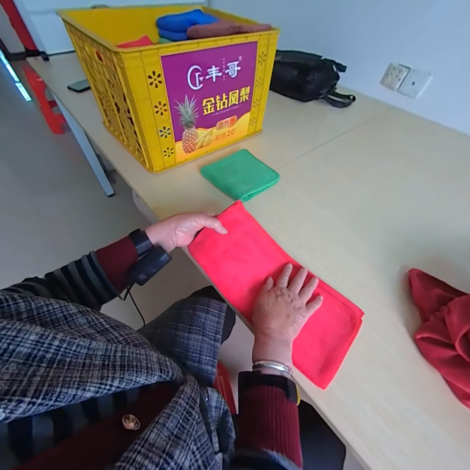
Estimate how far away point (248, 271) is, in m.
0.392
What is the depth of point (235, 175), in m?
0.632
